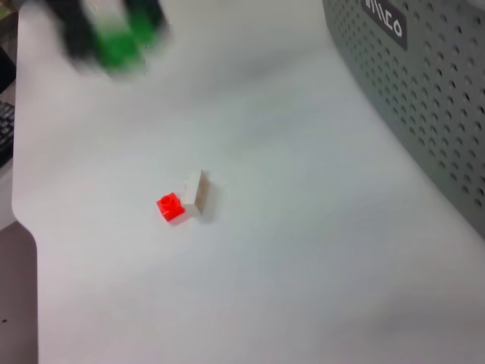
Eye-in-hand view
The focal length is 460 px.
Set the gripper width for the red block: how wide is it?
-> 0.015 m.
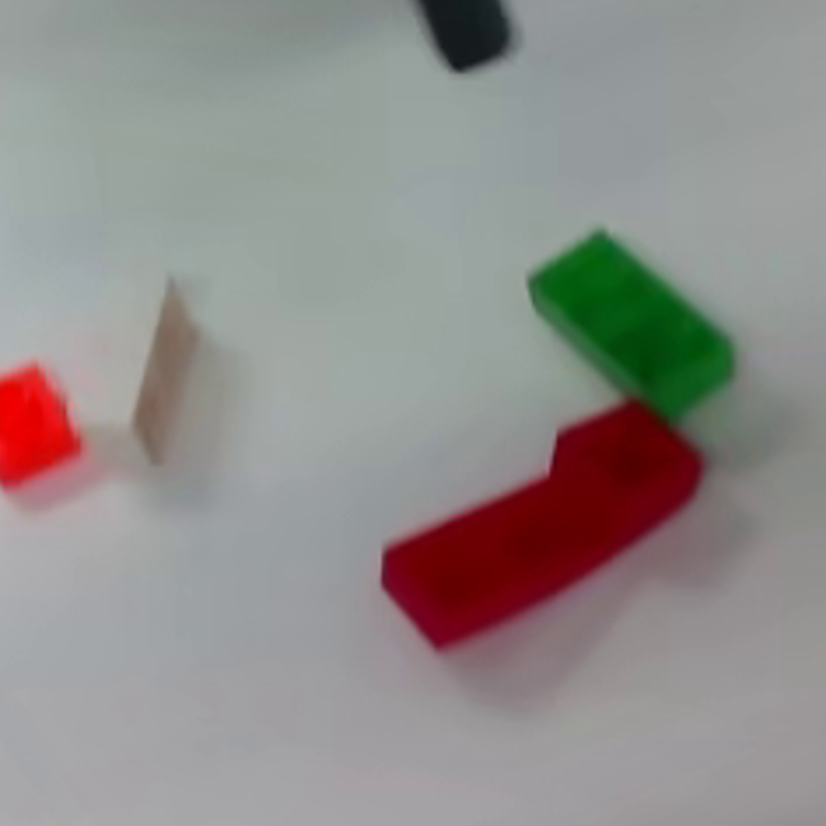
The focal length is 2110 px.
Set the gripper width for the green block seen at (624, 323): how wide is it?
-> 0.017 m.
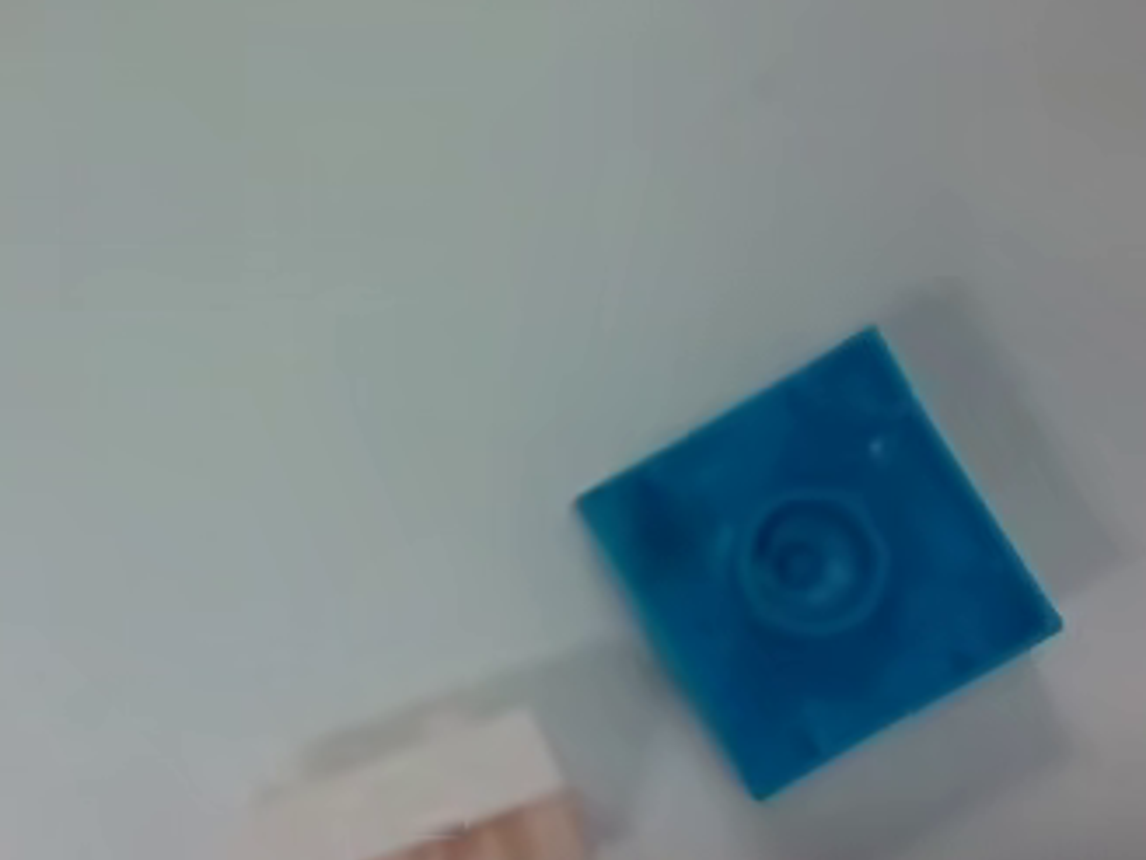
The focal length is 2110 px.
Set the gripper width for the blue block: how wide is it?
(a) 0.128 m (b) 0.063 m (c) 0.031 m (d) 0.016 m
-> c
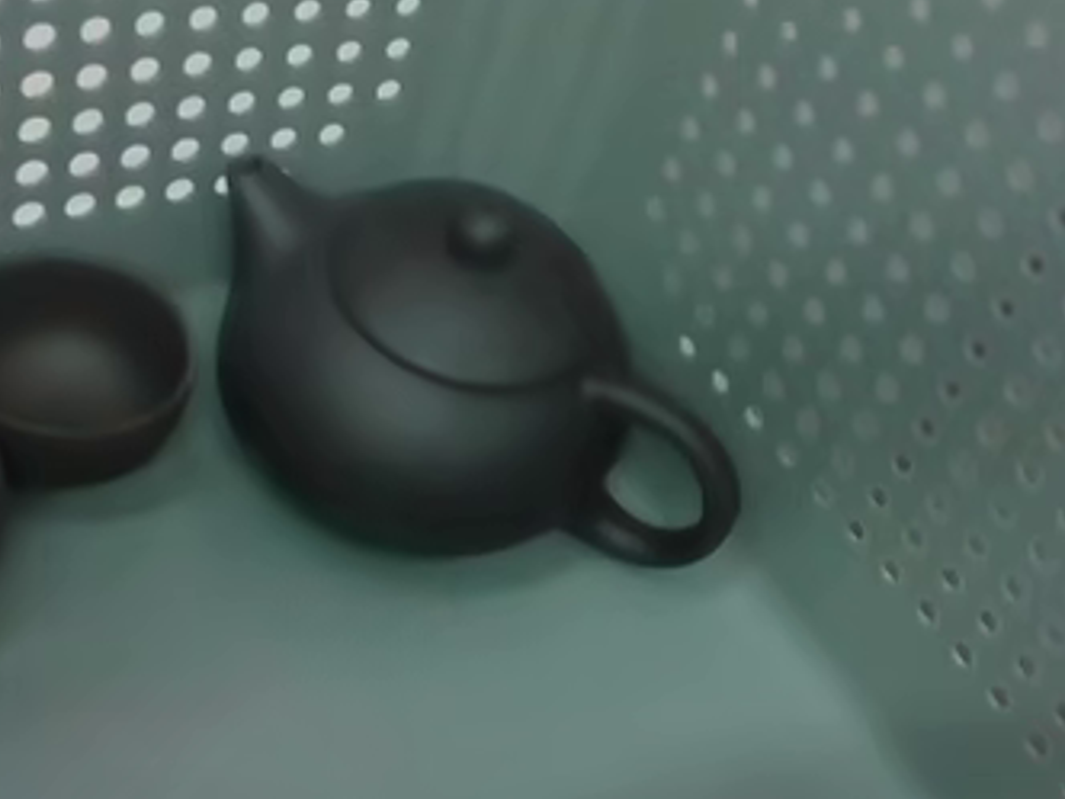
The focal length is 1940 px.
Set the gripper width for the black teapot: how wide is it?
(a) 0.057 m (b) 0.087 m
-> b
